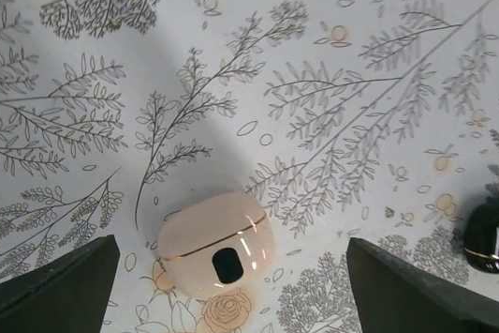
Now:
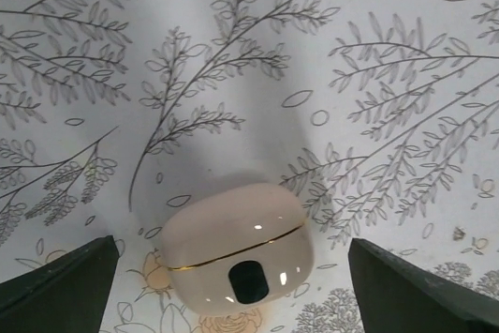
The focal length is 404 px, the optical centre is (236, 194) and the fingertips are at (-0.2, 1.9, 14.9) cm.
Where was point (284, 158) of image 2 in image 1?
[245, 172]
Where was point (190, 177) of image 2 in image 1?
[178, 197]
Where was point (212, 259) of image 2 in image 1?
[196, 249]
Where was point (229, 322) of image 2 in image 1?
[226, 310]
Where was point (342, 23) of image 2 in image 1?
[269, 72]
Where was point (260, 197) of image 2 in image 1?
[230, 201]
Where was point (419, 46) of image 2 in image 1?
[326, 79]
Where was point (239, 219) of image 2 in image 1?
[214, 217]
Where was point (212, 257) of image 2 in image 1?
[195, 248]
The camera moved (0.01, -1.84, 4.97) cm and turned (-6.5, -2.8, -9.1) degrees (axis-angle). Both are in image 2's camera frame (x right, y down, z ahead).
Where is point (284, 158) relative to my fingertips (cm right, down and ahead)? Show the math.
Match in image 1: (245, 172)
Lens distortion: small
Corrected for the turn = (245, 172) rotated by (6.5, 2.8, 9.1) degrees = (272, 129)
Shift in y = 129 - 158 = -29 px
Pixels from centre = 129 - 194 = -65 px
Depth = (focal length · move down - pixels from centre · move ahead) / shift = (404 · (-1.84) - (-65) · 4.97) / (-29) = (-743.36 - (-323.05)) / (-29) = -420.31 / (-29) = 14.5 cm
Right of the camera = (x - centre x) · depth / focal length = (284 - 236) · 14.5 / 404 = 1.7 cm
Down from the camera = (y - centre y) · depth / focal length = (158 - 194) · 14.5 / 404 = -1.3 cm
From the fingertips = (right, down, depth) - fingertips = (1.7, -1.3, 14.5) - (-0.2, 1.9, 14.9) = (1.9, -3.2, -0.4) cm
Would closing now pinch that exact spot? no
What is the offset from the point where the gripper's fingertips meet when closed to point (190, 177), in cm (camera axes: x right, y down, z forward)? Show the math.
Match in image 1: (178, 197)
Lens distortion: small
Corrected for the turn = (178, 197) rotated by (6.5, 2.8, 9.1) degrees = (202, 144)
Shift in y = 144 - 177 = -33 px
Pixels from centre = 144 - 194 = -50 px
Depth = (focal length · move down - pixels from centre · move ahead) / shift = (404 · (-1.84) - (-50) · 4.97) / (-33) = (-743.36 - (-248.5)) / (-33) = -494.86 / (-33) = 15.0 cm
Right of the camera = (x - centre x) · depth / focal length = (190 - 236) · 15.0 / 404 = -1.7 cm
Down from the camera = (y - centre y) · depth / focal length = (177 - 194) · 15.0 / 404 = -0.6 cm
From the fingertips = (right, down, depth) - fingertips = (-1.7, -0.6, 15.0) - (-0.2, 1.9, 14.9) = (-1.5, -2.5, 0.1) cm
Would closing now pinch that exact spot? no
